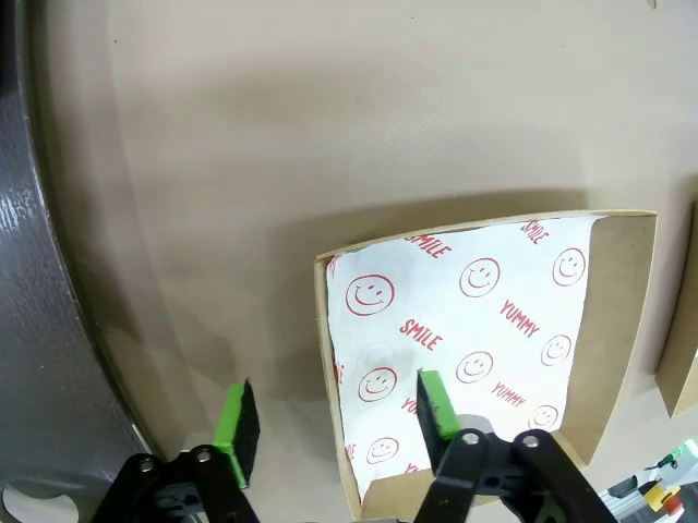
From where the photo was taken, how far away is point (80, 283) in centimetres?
13.8

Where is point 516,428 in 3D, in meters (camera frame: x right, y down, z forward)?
(0.095, 0.087, 0.190)

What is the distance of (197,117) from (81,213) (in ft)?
0.20

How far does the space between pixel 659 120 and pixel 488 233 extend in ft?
0.40

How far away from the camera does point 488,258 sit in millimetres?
147

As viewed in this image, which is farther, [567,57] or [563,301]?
[563,301]

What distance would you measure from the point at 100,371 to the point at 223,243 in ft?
0.27

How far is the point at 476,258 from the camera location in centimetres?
14.6

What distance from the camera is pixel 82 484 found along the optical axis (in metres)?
0.18

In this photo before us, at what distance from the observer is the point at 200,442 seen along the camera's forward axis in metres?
0.17

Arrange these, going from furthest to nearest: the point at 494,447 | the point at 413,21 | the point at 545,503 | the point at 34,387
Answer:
the point at 34,387
the point at 413,21
the point at 494,447
the point at 545,503

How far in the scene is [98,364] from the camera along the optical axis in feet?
0.48

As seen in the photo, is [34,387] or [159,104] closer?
[159,104]

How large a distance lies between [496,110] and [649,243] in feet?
0.27

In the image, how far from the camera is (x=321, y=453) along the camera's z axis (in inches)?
7.25

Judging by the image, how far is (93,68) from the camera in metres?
0.11

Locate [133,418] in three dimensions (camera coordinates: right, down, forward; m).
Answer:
(-0.097, 0.070, 0.158)

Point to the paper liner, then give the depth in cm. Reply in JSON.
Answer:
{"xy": [468, 315], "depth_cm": 15.8}
